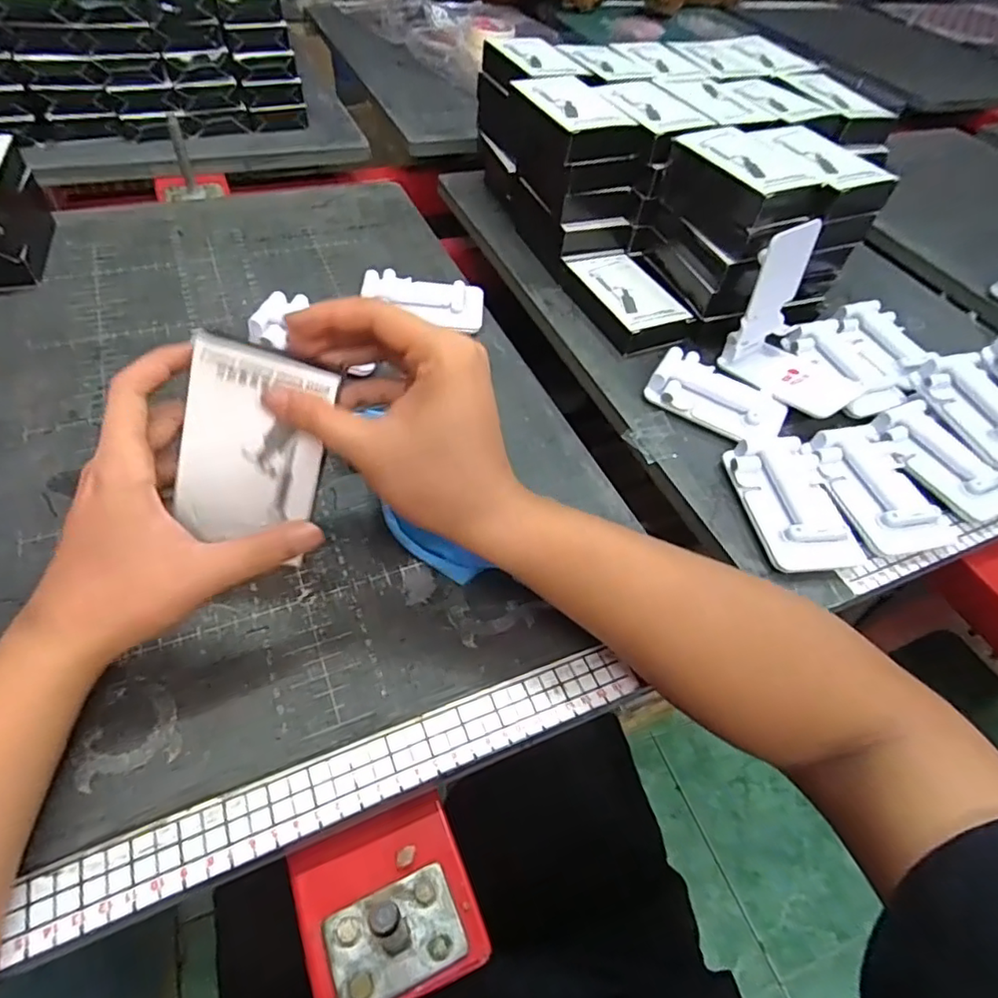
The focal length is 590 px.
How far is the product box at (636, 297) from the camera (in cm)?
56.3
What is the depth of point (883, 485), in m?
0.429
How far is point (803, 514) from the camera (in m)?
0.412
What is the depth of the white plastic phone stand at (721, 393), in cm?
48.7
